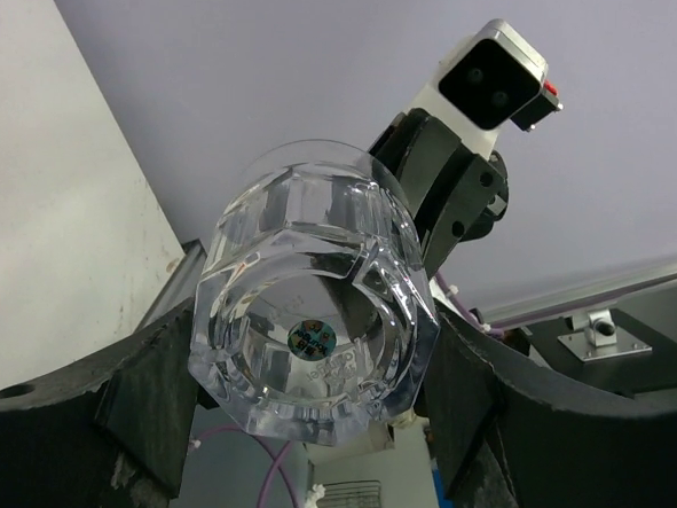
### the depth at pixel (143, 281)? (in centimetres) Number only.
57

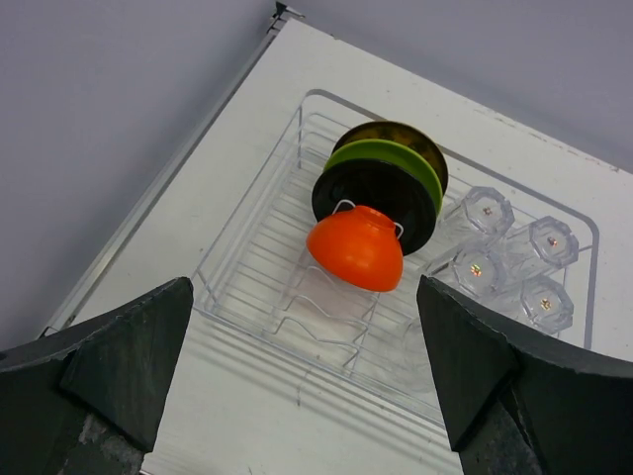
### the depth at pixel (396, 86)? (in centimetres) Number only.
67

